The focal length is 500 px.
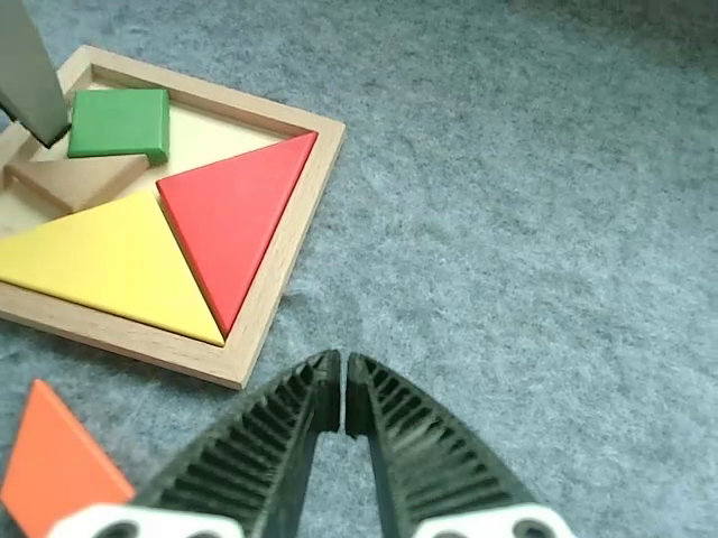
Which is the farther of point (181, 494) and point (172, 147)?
point (172, 147)

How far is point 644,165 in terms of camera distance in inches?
9.83

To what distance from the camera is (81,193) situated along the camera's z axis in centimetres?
18.4

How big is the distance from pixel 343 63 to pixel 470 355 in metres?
0.159

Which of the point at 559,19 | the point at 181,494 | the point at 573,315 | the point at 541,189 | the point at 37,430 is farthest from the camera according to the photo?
the point at 559,19

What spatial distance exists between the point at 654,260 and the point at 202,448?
206mm

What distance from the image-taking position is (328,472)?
16.0cm

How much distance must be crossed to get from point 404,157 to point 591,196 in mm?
88

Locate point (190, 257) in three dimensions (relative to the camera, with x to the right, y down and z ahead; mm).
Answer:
(-65, -4, 178)

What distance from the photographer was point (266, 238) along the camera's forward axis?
0.187 m

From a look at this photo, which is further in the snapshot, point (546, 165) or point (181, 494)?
point (546, 165)

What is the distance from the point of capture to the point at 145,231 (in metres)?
0.180

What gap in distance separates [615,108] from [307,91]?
16.1 centimetres

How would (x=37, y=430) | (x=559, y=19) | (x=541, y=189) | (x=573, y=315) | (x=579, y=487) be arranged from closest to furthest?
(x=37, y=430), (x=579, y=487), (x=573, y=315), (x=541, y=189), (x=559, y=19)

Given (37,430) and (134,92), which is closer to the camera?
(37,430)

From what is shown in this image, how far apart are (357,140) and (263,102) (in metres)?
0.044

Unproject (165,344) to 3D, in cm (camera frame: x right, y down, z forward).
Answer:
(-6.7, 2.4, 16.3)

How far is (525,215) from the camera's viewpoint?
0.731 feet

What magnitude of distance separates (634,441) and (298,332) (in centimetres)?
12.5

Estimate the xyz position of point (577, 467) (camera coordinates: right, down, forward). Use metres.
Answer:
(0.069, 0.067, 0.172)

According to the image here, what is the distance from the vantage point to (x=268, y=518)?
7.7 centimetres

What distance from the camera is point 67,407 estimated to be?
158 millimetres

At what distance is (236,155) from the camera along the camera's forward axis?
0.212 metres
